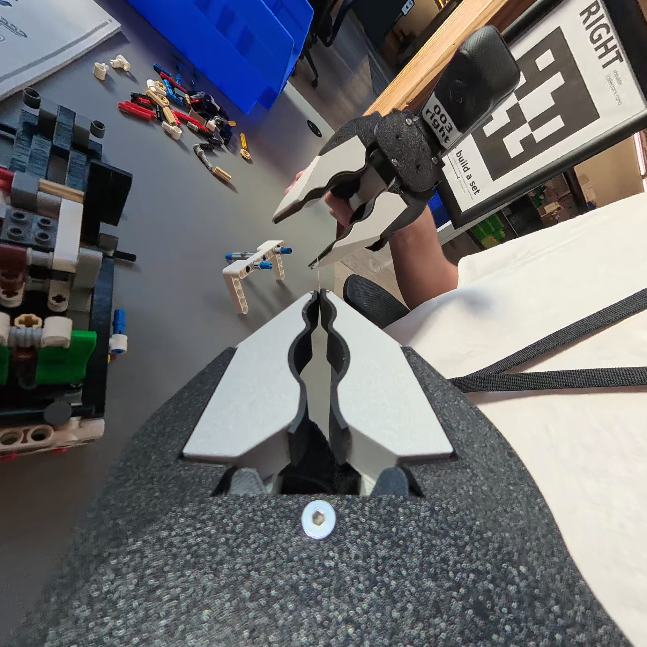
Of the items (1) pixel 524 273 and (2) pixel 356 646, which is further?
(1) pixel 524 273

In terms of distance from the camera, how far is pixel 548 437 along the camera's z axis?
219mm

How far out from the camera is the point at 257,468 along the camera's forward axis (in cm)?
6.5

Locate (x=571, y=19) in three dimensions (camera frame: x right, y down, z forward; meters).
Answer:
(0.363, -0.447, 0.413)

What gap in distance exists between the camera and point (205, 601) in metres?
0.041

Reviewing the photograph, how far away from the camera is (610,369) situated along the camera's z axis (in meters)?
0.214

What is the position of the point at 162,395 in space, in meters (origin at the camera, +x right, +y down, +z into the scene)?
(-0.099, 0.044, 0.173)

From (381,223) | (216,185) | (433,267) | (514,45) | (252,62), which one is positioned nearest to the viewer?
(381,223)

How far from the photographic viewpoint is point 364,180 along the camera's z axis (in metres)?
0.264

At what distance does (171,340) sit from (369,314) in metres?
0.340

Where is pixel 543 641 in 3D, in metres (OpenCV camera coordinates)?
(0.029, 0.043, 0.038)

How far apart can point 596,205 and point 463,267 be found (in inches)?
248.93

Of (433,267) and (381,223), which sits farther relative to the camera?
(433,267)

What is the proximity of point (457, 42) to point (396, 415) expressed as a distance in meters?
0.816

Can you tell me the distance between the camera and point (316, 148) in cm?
48.2

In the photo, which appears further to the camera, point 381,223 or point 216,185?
point 216,185

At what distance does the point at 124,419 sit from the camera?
15.6 centimetres

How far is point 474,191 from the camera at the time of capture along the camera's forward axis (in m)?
0.546

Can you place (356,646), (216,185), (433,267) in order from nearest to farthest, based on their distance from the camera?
(356,646) < (216,185) < (433,267)

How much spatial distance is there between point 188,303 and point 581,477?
0.305m

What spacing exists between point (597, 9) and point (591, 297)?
0.463m

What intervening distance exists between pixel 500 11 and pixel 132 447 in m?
0.854

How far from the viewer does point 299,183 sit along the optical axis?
0.224 metres
